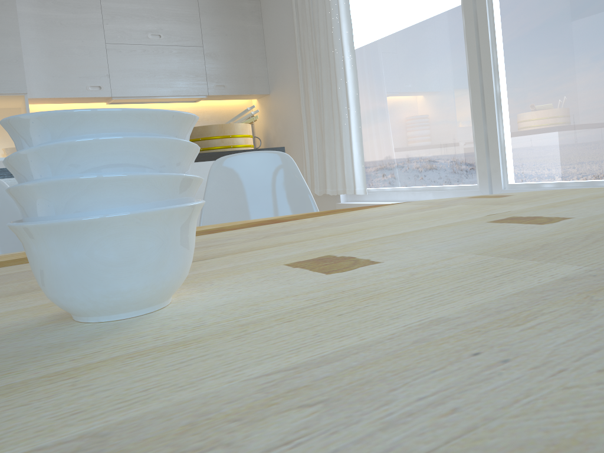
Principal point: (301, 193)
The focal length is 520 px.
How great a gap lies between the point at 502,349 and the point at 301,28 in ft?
13.5

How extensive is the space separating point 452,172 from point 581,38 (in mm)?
1026

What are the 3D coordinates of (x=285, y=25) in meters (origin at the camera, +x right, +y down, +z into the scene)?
(-0.14, -1.43, 4.44)

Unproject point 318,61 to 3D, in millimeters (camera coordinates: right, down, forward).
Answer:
(121, -989, 3895)

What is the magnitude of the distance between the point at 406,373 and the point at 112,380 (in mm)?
151

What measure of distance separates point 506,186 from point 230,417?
2834mm

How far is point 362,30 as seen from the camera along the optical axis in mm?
3720

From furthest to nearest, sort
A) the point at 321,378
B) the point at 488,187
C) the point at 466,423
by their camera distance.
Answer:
1. the point at 488,187
2. the point at 321,378
3. the point at 466,423

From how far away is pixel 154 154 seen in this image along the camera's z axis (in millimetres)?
387

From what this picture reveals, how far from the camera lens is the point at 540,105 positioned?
2.61m

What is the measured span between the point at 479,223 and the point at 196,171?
1.79 metres

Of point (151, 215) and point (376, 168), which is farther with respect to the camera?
point (376, 168)

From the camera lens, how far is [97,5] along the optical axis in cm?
404

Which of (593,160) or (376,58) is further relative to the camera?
(376,58)

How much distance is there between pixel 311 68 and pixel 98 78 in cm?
165

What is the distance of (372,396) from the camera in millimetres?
223

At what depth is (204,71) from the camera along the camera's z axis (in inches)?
176

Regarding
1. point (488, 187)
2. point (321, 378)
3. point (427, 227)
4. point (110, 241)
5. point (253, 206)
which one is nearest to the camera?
point (321, 378)

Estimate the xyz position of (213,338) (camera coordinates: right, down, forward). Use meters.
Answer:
(-0.06, 0.09, 0.33)

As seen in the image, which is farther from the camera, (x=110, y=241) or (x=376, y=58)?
(x=376, y=58)

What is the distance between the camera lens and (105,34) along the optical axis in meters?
4.07

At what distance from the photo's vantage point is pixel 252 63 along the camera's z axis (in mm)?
4715

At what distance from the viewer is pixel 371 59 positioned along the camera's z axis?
3666 millimetres
